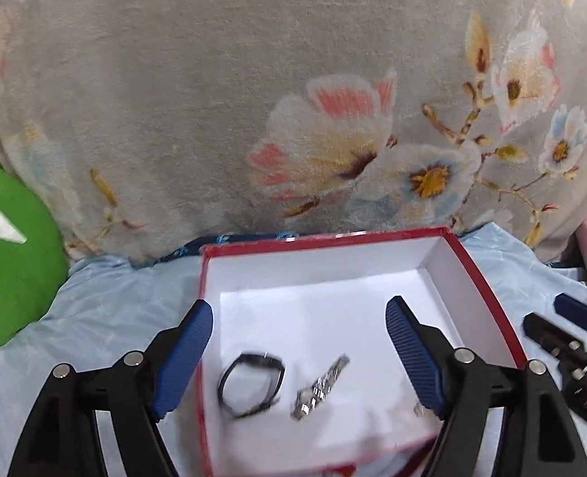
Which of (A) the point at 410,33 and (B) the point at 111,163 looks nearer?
(A) the point at 410,33

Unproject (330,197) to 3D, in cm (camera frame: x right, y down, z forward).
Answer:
(5.2, -5.7, 38.7)

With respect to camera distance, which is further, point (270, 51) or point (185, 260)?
point (185, 260)

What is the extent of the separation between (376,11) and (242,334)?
39.2 cm

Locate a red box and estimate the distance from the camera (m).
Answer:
(474, 276), 0.302 m

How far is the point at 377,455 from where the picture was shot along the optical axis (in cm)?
22.1

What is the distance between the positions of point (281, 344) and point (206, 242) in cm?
20.1

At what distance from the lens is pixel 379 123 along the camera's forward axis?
30.3cm

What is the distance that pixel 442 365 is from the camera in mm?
70

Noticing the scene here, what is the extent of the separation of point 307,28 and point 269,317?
1.096ft

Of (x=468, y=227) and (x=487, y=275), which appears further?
(x=468, y=227)

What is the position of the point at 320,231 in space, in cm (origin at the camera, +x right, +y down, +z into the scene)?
(4.2, -1.1, 43.8)

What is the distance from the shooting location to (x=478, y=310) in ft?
0.954

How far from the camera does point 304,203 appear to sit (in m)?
0.390

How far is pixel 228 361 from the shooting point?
11.80 inches

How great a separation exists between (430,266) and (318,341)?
209mm

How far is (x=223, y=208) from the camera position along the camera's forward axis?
1.273ft

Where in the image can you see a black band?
[251,384]

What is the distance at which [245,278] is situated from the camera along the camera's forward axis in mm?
353

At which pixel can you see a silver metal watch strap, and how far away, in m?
[320, 386], 0.281 m
